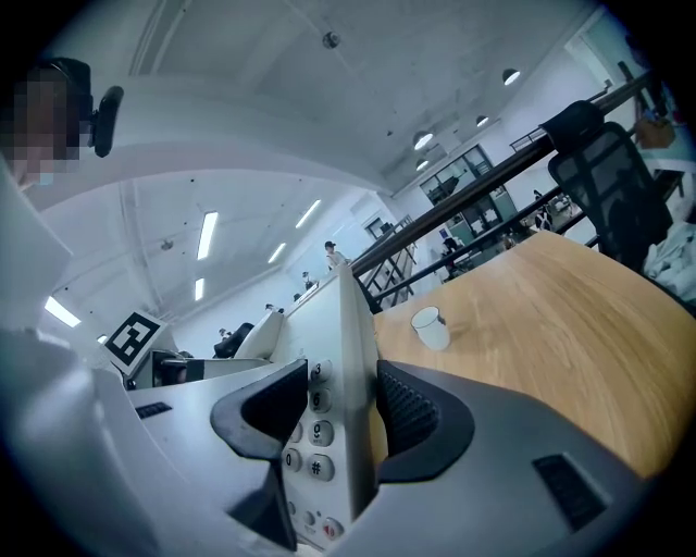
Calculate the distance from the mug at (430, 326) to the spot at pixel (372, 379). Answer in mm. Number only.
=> 292
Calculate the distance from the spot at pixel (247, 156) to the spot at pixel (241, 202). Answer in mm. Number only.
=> 2741
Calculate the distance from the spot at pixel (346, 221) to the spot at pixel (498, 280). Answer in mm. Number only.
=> 4898
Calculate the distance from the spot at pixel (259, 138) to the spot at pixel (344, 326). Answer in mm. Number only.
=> 1649
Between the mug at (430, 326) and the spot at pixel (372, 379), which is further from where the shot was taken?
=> mug at (430, 326)
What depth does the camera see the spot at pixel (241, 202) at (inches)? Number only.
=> 121.6
